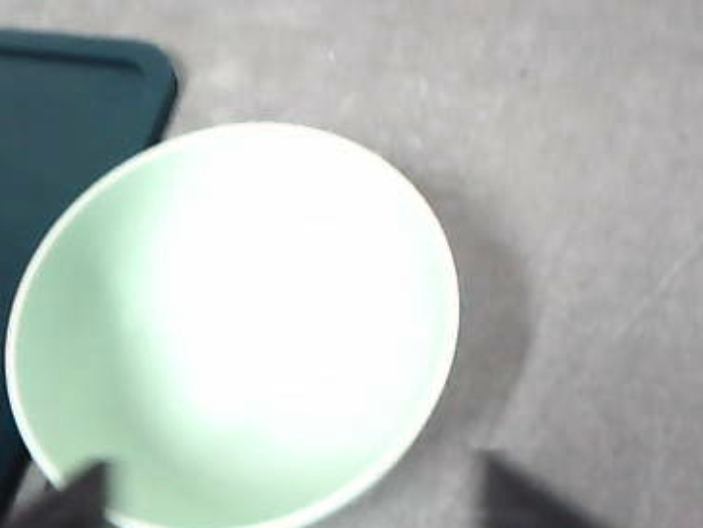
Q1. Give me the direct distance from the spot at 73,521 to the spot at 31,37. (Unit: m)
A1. 0.332m.

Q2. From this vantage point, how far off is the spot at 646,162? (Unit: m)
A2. 0.326m.

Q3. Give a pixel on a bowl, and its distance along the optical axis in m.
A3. 233,333, 0.313m

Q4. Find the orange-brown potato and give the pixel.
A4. No orange-brown potato in this image.

